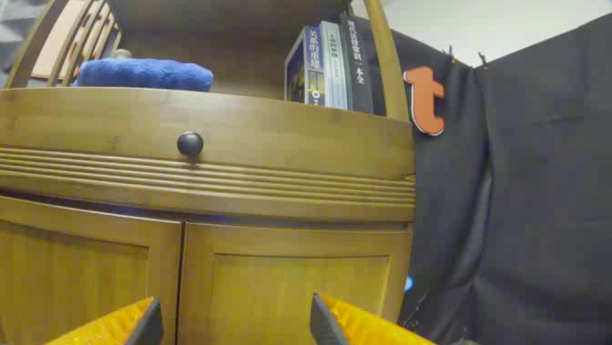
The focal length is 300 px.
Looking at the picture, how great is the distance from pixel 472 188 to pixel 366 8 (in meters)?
0.780

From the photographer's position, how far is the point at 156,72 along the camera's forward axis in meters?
0.301

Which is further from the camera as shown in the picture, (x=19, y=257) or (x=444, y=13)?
(x=444, y=13)

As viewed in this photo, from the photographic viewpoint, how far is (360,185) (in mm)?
314

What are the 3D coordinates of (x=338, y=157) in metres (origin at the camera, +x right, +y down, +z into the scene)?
(0.035, -0.018, 0.313)

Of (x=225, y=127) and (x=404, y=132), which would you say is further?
(x=404, y=132)

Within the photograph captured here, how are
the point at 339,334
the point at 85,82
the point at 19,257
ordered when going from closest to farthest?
the point at 339,334, the point at 19,257, the point at 85,82

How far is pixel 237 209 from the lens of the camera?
26.5 cm

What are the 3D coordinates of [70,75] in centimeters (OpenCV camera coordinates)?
(-42.6, -21.8, 39.0)

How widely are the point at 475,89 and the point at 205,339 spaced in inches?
50.42

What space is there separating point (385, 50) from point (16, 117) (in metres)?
0.511

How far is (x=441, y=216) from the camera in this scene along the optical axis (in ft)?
2.931

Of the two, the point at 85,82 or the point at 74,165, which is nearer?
the point at 74,165

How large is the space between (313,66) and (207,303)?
0.441 metres

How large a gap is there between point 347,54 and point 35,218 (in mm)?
525

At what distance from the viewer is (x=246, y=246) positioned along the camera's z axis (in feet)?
0.874

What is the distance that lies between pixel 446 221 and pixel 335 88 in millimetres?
687

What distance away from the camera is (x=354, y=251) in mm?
302

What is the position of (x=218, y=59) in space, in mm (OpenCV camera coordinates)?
(-211, -337, 683)

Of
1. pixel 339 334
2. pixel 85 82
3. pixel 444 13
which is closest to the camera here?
pixel 339 334

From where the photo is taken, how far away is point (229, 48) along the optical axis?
69.8 cm

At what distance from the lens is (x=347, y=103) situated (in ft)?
1.507

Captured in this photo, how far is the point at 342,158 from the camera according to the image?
314 mm
